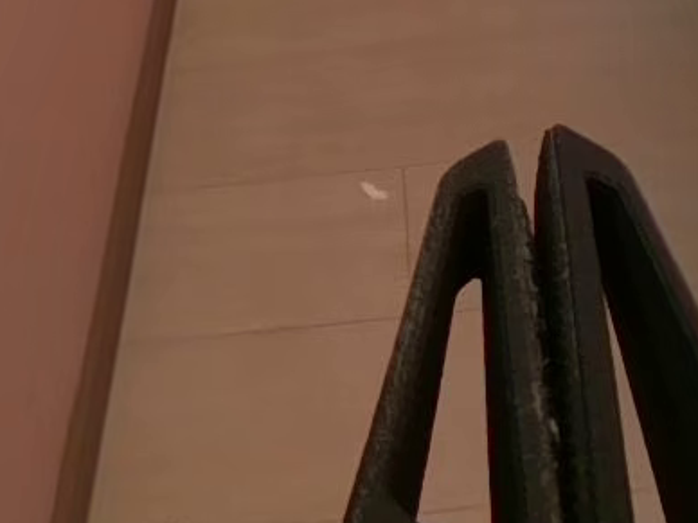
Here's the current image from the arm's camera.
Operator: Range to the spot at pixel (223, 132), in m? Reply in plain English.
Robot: Along the camera's viewing axis, the spot at pixel (223, 132) is 1.243 metres out.
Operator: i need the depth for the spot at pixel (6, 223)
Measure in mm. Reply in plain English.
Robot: Along the camera's viewing axis, the spot at pixel (6, 223) is 866 millimetres out.
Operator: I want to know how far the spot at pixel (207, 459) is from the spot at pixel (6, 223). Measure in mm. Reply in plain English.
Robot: The distance separating the spot at pixel (207, 459) and the spot at pixel (6, 223) is roughly 250 millimetres.
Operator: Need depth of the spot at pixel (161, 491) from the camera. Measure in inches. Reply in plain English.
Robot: The distance between the lens and the spot at pixel (161, 491) is 37.5 inches.
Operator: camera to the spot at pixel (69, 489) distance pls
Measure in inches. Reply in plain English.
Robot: The estimated depth of the spot at pixel (69, 489) from the camera is 36.6 inches.
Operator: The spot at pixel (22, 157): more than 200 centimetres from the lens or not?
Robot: No
